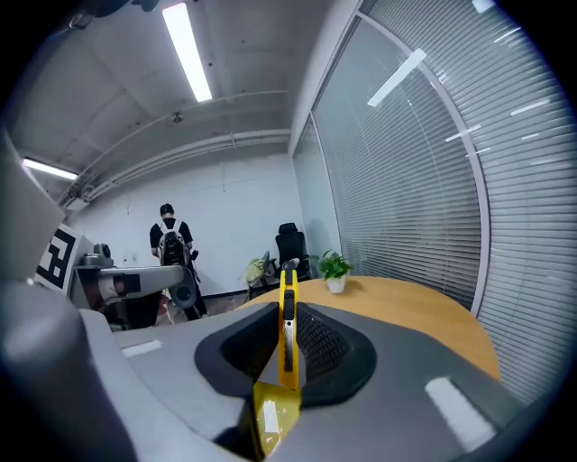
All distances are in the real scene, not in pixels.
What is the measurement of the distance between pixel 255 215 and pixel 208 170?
134.0 cm

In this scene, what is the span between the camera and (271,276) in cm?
247.8

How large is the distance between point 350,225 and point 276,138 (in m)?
2.040

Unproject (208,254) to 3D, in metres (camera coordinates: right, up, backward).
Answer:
(-1.491, -0.431, -2.353)

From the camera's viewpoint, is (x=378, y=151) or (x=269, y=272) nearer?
(x=378, y=151)

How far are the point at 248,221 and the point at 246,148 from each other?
1510 mm

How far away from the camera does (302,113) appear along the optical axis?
56.34 inches

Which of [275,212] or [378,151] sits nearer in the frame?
[378,151]

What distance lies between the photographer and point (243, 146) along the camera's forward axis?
2451mm

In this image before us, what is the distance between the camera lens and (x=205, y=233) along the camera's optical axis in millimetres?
2344

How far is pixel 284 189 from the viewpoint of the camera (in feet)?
8.307

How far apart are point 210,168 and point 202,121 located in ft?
3.002

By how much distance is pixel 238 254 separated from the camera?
2431 millimetres

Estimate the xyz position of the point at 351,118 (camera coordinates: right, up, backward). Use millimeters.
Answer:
(452, 808, -754)

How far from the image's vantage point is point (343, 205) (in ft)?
3.662

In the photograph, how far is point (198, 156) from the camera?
2.312m
